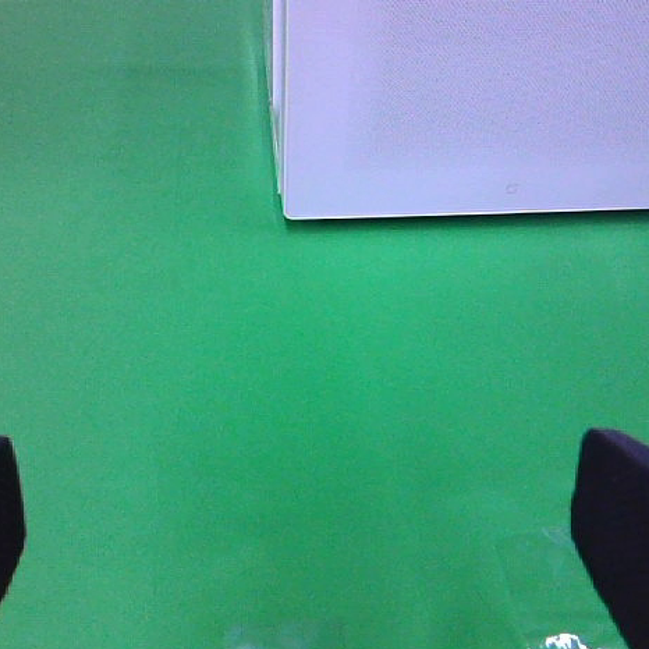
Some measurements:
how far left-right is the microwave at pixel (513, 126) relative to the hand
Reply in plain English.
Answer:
Measured sideways from the fingers, the position of the microwave at pixel (513, 126) is 155 mm right.
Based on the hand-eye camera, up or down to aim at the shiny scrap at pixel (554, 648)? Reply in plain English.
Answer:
In this camera frame, the fingers aim at the shiny scrap at pixel (554, 648) once they move down.
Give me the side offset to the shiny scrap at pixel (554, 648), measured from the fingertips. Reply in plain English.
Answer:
Lining my fingers up with the shiny scrap at pixel (554, 648) takes a sideways move of 128 mm right.
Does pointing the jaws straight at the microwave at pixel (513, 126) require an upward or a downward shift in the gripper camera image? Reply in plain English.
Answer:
In the camera picture, the vertical way to aim at the microwave at pixel (513, 126) is up.
